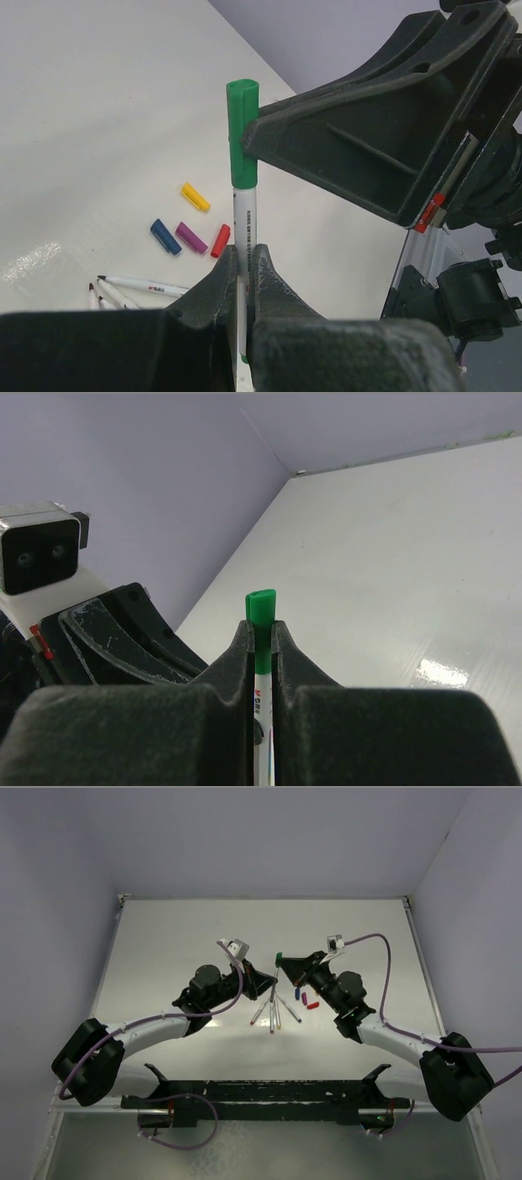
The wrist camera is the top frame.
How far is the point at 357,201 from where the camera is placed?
0.472ft

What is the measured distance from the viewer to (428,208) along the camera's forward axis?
0.143 m

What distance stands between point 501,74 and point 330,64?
0.534 meters

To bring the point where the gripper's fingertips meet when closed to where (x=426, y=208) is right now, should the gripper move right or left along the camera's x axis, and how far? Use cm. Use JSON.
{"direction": "right", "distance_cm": 8.1}

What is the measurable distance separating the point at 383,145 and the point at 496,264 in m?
0.345

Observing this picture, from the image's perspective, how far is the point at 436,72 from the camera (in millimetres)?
129

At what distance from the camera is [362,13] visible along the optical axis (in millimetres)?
564

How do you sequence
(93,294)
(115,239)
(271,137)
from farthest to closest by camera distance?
1. (115,239)
2. (93,294)
3. (271,137)

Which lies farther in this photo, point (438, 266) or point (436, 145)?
point (438, 266)

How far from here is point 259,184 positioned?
1.518ft

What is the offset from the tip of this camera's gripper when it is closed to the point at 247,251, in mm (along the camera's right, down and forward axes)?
(0, -1, -7)

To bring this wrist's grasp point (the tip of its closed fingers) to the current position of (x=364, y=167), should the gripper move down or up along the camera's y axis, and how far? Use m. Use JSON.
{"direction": "up", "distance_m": 0.039}

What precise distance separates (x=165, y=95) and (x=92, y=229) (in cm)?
23.1

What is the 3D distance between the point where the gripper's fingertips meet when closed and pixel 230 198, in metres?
0.274

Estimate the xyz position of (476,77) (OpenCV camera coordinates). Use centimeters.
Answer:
(9.1, -5.2, 13.5)

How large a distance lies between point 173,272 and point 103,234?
7.8cm

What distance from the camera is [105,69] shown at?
412 mm

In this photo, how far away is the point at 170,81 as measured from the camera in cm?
47.1

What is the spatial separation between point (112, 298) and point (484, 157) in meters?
0.292

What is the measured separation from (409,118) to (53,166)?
325 millimetres

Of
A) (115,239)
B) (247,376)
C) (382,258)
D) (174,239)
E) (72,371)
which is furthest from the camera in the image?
(382,258)

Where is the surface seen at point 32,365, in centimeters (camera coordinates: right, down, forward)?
(-2.2, 1.6, 3.0)

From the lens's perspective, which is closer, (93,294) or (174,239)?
(93,294)

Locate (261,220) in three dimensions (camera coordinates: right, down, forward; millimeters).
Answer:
(-5, 29, 429)

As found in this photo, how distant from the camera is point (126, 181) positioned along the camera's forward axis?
349mm

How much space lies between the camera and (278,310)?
0.081 m

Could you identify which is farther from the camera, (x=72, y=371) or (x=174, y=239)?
(x=174, y=239)
